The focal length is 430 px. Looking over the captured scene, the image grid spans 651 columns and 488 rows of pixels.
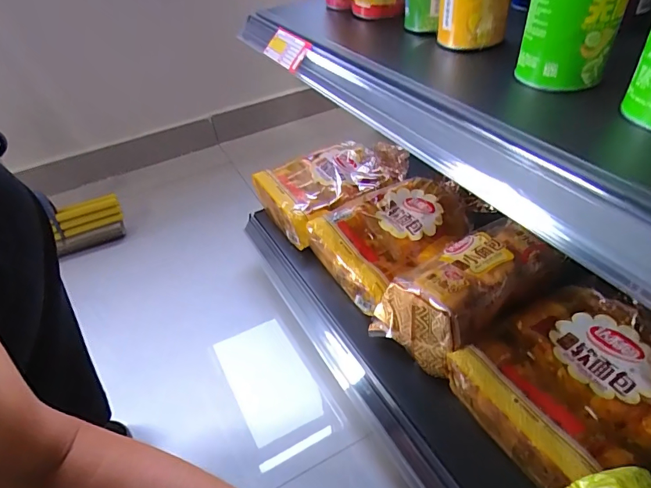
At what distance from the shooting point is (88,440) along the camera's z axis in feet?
1.117

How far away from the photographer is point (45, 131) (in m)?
0.985

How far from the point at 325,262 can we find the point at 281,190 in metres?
0.164

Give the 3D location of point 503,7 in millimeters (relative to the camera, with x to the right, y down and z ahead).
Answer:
(173, -230, 416)

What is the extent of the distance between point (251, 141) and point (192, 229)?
35.4 cm

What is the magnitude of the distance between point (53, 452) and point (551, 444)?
0.421m

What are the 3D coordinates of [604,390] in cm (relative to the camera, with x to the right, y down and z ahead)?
(27.9, 14.7, 42.9)

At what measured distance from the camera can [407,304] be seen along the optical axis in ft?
1.711

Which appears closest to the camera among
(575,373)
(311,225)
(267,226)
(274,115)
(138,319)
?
(575,373)

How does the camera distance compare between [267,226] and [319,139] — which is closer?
[267,226]

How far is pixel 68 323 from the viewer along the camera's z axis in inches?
17.76

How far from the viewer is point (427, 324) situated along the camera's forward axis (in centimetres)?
49.4

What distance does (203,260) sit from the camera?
2.767 feet

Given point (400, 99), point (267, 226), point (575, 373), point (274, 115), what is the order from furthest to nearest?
point (274, 115) → point (267, 226) → point (575, 373) → point (400, 99)

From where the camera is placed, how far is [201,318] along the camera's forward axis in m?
0.831

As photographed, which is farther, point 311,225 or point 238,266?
point 238,266

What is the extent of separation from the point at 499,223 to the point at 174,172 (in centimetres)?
78.5

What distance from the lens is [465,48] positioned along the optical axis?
0.408m

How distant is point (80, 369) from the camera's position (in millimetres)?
486

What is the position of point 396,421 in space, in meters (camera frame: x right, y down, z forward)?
(0.085, 0.212, 0.512)

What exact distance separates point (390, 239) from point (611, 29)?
0.362 metres

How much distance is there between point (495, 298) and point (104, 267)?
74.2 cm

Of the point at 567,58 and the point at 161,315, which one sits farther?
the point at 161,315
